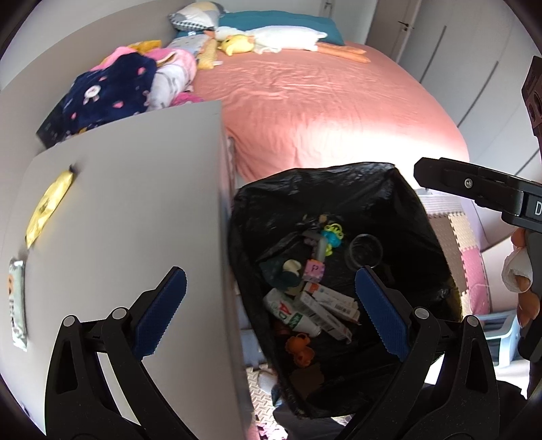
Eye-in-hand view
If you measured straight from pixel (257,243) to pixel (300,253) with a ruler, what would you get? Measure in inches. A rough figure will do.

5 inches.

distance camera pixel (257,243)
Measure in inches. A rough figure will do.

16 inches.

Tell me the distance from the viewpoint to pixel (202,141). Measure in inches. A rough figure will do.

9 inches.

